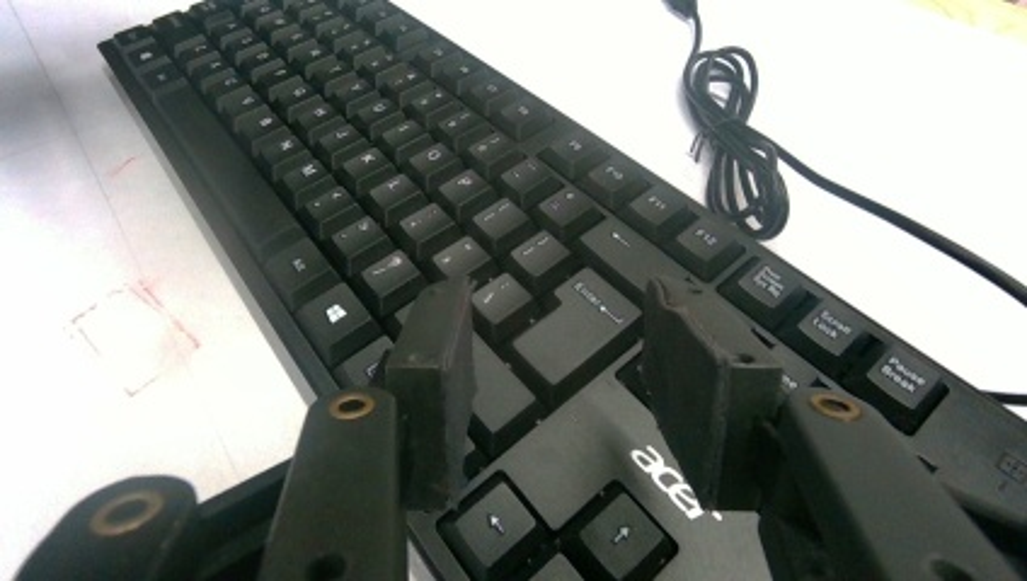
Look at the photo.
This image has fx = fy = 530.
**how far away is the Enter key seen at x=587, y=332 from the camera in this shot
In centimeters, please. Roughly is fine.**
14 cm

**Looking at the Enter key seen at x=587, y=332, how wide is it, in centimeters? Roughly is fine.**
2 cm

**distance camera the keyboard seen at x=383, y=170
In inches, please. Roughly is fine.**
7 in

